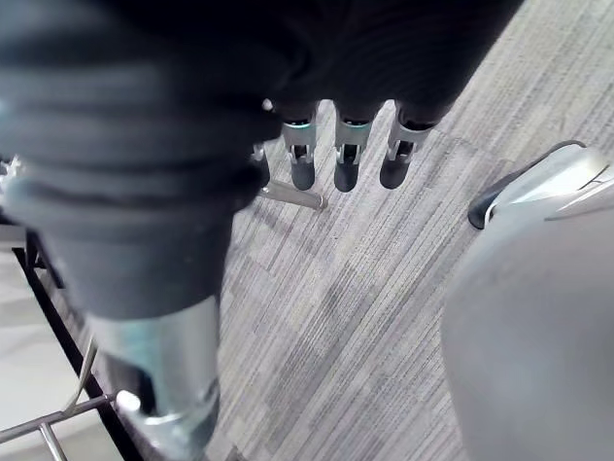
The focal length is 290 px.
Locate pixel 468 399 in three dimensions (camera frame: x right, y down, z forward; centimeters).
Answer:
(8.8, 9.2, 15.9)

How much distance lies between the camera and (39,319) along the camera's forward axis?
1161 mm

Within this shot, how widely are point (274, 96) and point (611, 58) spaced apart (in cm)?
67.4

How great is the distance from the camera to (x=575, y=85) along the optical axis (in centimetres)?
48.6

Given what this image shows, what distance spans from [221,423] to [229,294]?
0.343m

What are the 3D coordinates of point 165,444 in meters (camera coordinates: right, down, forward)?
(-0.042, 0.064, 0.084)

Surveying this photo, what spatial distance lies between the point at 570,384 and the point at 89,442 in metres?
1.264

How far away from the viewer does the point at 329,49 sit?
0.216ft

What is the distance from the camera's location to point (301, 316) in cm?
67.2

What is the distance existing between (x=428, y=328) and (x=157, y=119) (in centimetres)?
61.0

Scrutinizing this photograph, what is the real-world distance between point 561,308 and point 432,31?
140mm

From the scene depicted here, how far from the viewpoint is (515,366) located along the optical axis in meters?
0.141

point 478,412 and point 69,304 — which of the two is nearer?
point 478,412

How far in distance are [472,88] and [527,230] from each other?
1.591 ft

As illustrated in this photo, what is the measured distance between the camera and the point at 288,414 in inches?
26.53

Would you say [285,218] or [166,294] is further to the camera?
[285,218]

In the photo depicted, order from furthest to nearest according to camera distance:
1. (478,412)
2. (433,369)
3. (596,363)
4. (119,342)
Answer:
(433,369)
(478,412)
(596,363)
(119,342)

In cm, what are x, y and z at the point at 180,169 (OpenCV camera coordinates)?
(-2.2, -1.1, 5.1)

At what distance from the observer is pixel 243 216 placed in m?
0.753

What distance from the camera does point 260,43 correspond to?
0.165 feet

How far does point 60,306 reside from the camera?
1.203 meters

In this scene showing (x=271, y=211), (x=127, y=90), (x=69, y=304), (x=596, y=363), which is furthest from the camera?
(x=69, y=304)

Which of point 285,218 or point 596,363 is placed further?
point 285,218
